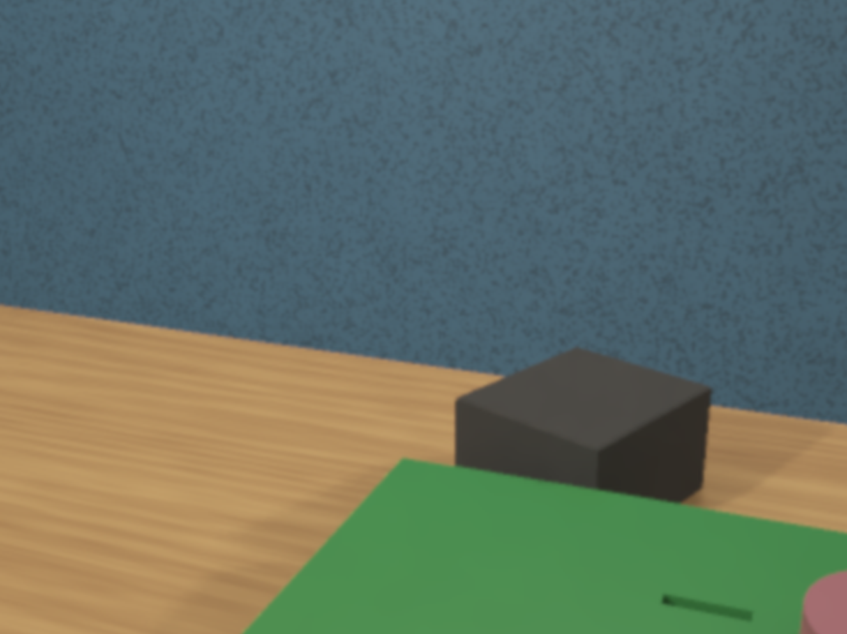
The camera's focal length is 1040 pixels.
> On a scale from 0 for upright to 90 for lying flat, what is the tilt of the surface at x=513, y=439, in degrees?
Around 0 deg
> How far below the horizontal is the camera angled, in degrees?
Around 19 deg
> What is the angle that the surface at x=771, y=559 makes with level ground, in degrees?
Around 0 deg
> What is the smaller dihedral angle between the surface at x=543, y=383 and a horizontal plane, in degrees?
Around 0 deg
